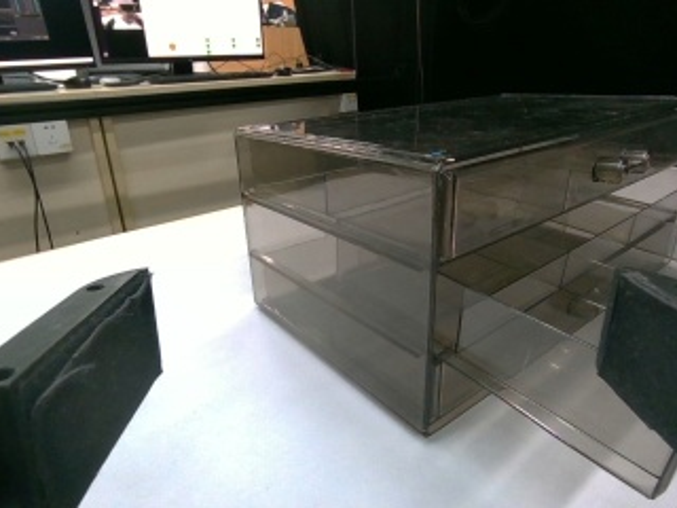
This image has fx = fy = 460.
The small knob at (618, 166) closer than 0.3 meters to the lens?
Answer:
Yes.
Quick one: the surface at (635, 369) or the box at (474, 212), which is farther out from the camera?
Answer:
box at (474, 212)
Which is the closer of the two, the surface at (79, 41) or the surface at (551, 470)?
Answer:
surface at (551, 470)
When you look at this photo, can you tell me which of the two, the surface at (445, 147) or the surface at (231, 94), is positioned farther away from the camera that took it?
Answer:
surface at (231, 94)
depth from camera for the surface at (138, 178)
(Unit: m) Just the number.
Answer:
1.137
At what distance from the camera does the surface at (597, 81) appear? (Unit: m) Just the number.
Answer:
0.848
